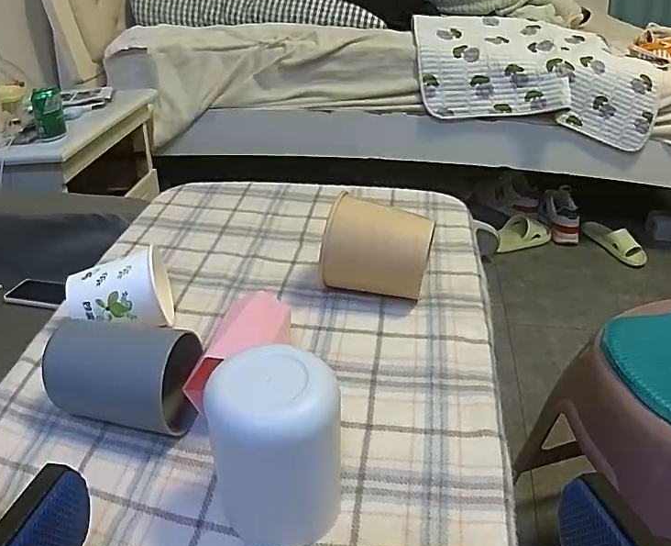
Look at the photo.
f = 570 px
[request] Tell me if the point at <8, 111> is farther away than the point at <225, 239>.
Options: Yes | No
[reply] Yes
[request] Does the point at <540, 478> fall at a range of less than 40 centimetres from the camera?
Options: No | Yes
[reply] No
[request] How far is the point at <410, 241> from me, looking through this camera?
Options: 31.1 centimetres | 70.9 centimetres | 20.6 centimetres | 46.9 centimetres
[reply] 46.9 centimetres
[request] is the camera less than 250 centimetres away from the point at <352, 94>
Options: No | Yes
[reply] Yes
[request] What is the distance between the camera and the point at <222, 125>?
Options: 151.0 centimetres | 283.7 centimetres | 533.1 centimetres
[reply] 151.0 centimetres
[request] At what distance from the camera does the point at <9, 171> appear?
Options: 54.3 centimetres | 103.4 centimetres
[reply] 103.4 centimetres
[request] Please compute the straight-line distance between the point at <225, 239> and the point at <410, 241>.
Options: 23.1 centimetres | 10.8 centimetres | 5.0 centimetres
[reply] 23.1 centimetres
